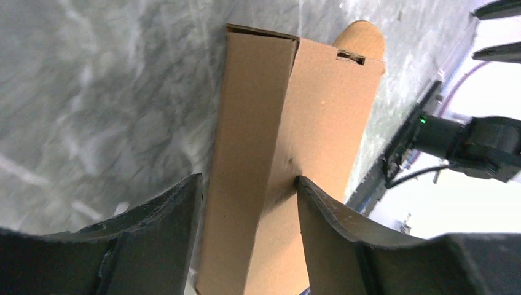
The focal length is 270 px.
### Tell me whether the box located at (x=301, y=85) is left or right of the end effector.
The answer is right.

